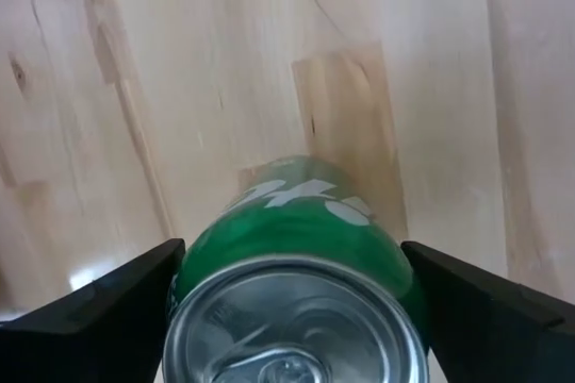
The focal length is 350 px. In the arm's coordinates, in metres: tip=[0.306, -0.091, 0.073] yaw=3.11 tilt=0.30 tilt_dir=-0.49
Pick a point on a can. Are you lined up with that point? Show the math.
Can: at (297, 301)
Where the gripper would land: (293, 254)
Error right in the image ≈ 0.008 m
Error up in the image ≈ 0.006 m, ignoring height (the point only appears below the landing spot because of the viewpoint)
Image right, in the arm's axes = (cos(yaw), sin(yaw)) = (cos(3.11), sin(3.11)) = (-1.000, 0.032)
Image up, in the arm's axes = (-sin(yaw), cos(yaw)) = (-0.032, -1.000)
Move = error right · image right + error up · image up = 0.008 · (-1.000, 0.032) + 0.006 · (-0.032, -1.000) = (-0.008, -0.006) m
New position = tip + move = (0.306, -0.091) + (-0.008, -0.006) = (0.298, -0.097) m
Distance to move = √((-0.008)² + (-0.006)²) = 0.010 m
Lined up (within 0.02 m)? 0.010 < 0.02, so yes
